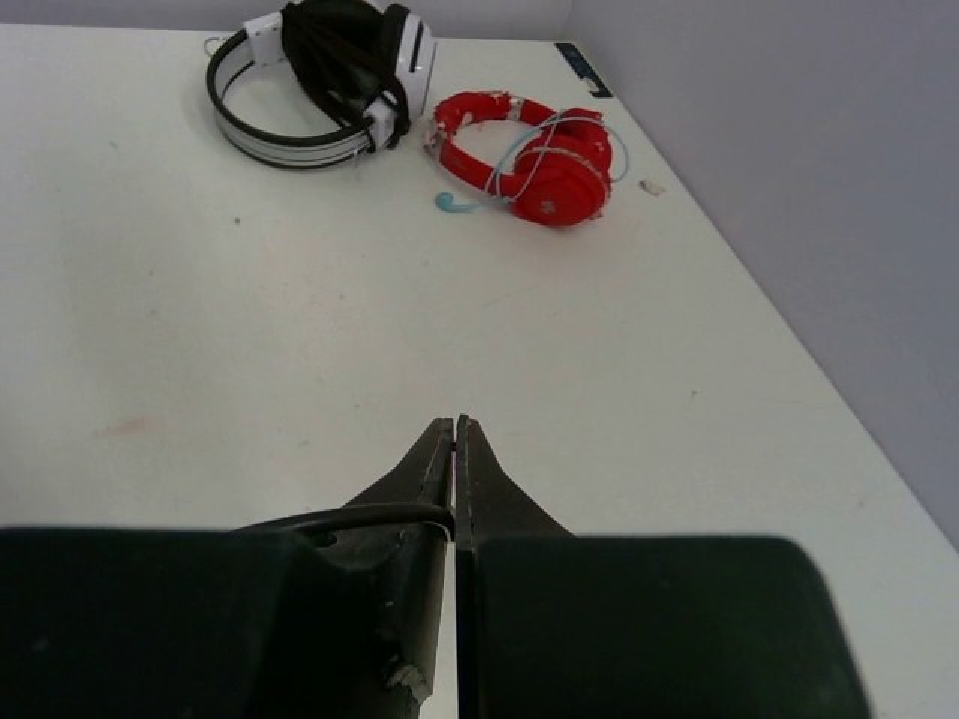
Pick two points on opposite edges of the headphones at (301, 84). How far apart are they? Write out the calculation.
Physical size ≈ 18.6 cm
Edges: (207, 84), (427, 84)
Size in pixels = 427 − 207 = 220 px
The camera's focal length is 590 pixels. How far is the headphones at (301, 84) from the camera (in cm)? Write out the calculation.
Distance = focal length × physical size ÷ size in pixels = 590 × 18.6 ÷ 220 = 49.9 cm
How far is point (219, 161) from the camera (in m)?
0.493
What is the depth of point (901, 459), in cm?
53.6
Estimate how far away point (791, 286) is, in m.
0.595
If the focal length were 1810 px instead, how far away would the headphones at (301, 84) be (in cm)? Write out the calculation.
Distance = focal length × physical size ÷ size in pixels = 1810 × 18.6 ÷ 220 = 153.0 cm
